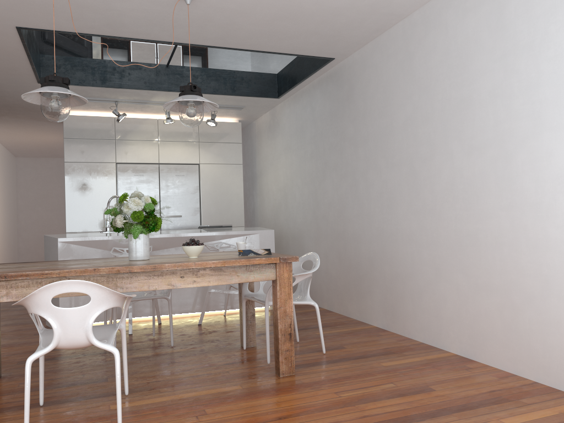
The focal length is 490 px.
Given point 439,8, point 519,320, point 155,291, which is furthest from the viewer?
point 155,291

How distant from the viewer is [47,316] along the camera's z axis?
2273 millimetres

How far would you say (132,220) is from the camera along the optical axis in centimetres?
309

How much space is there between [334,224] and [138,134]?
3216 mm

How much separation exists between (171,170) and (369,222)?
344 cm

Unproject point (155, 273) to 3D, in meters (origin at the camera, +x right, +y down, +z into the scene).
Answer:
(-0.71, 0.35, 2.75)

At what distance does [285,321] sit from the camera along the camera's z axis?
300cm

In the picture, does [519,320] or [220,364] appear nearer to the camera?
[519,320]

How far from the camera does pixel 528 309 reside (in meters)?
2.78

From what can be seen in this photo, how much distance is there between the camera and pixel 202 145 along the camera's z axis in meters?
6.97

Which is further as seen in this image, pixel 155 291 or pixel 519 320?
pixel 155 291

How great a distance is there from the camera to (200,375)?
307 cm

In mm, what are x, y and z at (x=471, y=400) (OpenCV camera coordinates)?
(970, 967, 2497)

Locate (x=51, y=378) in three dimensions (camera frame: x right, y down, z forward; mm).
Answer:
(-1473, 1064, 3121)

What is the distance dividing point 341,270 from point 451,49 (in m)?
2.37

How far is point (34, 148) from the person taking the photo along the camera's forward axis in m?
9.26

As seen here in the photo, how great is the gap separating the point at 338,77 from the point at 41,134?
17.8ft

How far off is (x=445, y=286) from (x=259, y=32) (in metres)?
2.47

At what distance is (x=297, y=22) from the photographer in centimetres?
382

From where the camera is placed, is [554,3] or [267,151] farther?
[267,151]

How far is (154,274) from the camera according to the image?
275 cm

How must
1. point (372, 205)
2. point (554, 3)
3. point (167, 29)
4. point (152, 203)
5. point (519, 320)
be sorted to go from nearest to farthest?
point (554, 3), point (519, 320), point (152, 203), point (167, 29), point (372, 205)

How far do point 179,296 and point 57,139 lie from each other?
4863 mm
